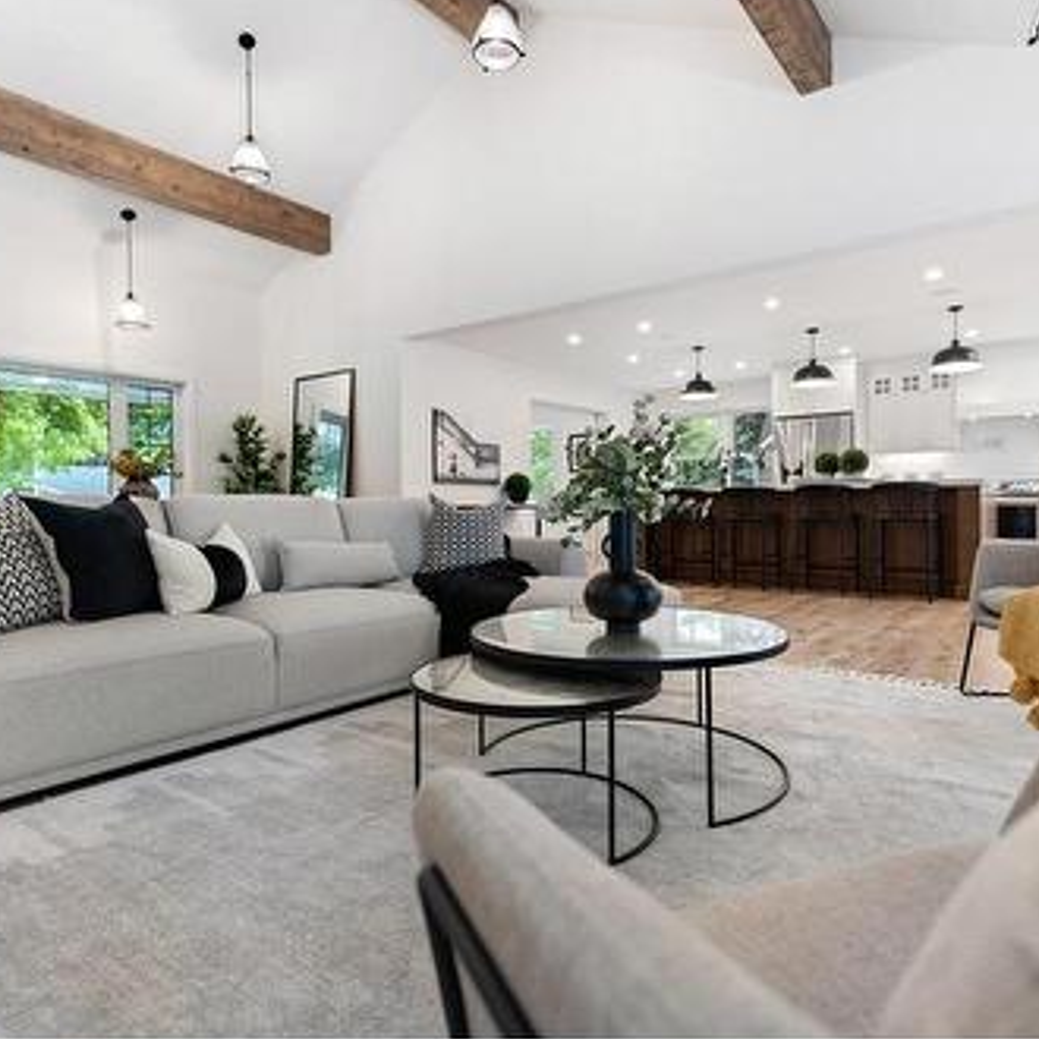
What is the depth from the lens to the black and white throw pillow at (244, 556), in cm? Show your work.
Opposite edges: (215, 529), (260, 591)
Physical size across the view ≈ 31.4 cm
Size in pixels = sqrt((260 - 215)^2 + (591 - 529)^2) = 77 px
Focal length ≈ 720 px
Depth = focal length * physical size / size in pixels = 720 * 31.4 / 77 = 293.6 cm
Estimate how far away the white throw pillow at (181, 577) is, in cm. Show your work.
Opposite edges: (155, 529), (174, 615)
Physical size across the view ≈ 31.4 cm
Size in pixels = sqrt((174 - 155)^2 + (615 - 529)^2) = 88 px
Depth = focal length * physical size / size in pixels = 720 * 31.4 / 88 = 256.9 cm
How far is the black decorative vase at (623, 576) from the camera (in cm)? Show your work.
Opposite edges: (635, 512), (600, 621)
Physical size across the view ≈ 34.6 cm
Size in pixels = sqrt((635 - 600)^2 + (621 - 512)^2) = 114 px
Depth = focal length * physical size / size in pixels = 720 * 34.6 / 114 = 218.5 cm
